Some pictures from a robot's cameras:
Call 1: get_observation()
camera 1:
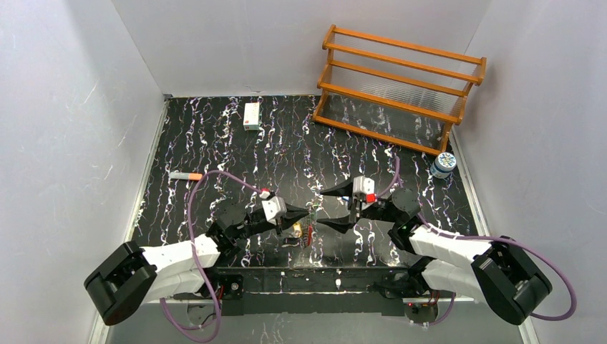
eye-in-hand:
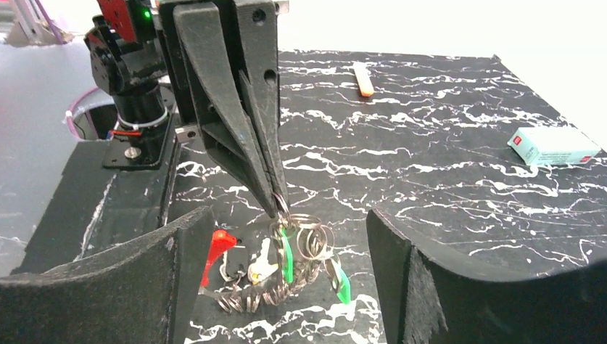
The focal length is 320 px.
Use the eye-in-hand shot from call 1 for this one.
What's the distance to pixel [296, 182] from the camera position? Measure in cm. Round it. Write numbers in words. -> forty-one centimetres
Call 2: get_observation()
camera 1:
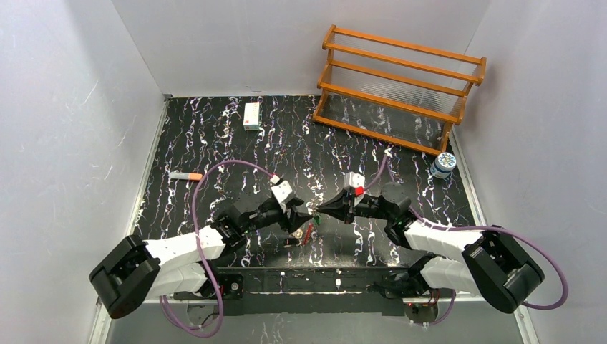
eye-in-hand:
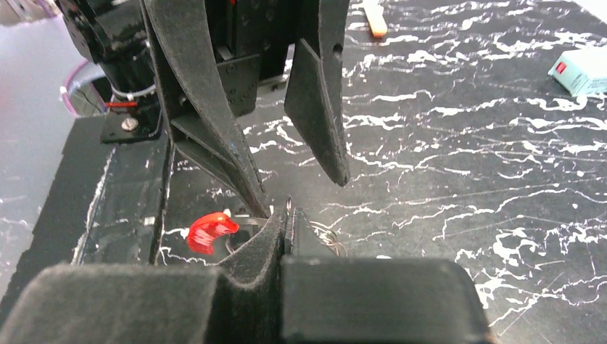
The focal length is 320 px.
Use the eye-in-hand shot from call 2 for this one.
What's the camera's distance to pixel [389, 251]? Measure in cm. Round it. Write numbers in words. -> twenty-nine centimetres
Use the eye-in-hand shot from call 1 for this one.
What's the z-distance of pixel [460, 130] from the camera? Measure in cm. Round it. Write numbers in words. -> fifty-four centimetres
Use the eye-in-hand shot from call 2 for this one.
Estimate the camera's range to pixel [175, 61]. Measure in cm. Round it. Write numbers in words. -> thirteen centimetres
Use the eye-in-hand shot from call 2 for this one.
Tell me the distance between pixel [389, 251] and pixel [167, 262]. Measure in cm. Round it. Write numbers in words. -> twenty centimetres
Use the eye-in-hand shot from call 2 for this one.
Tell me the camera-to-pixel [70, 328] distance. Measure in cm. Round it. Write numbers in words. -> three centimetres
